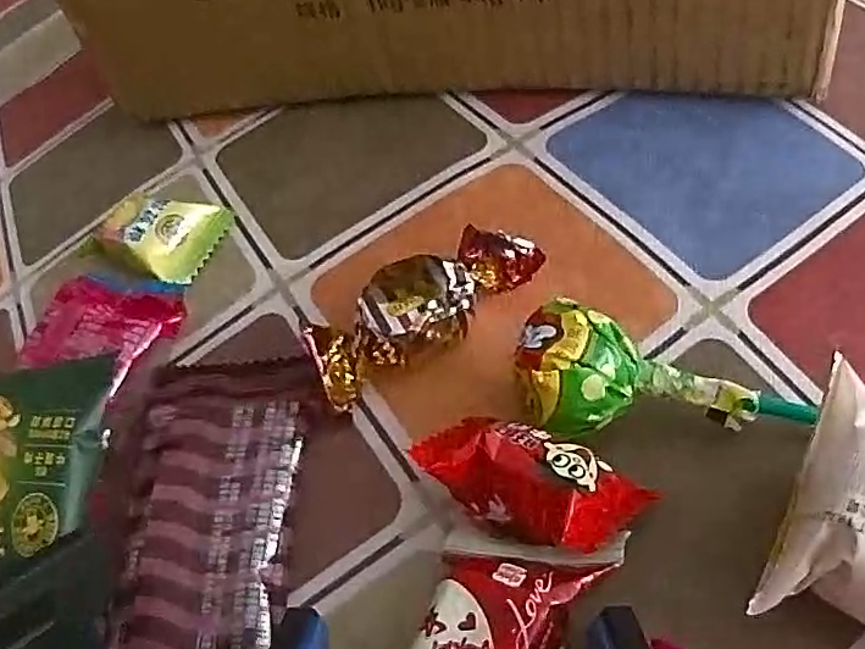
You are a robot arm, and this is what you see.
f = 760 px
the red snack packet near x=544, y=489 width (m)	0.019
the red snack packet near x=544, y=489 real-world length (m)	0.040
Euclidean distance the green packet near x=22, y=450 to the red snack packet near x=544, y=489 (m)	0.112
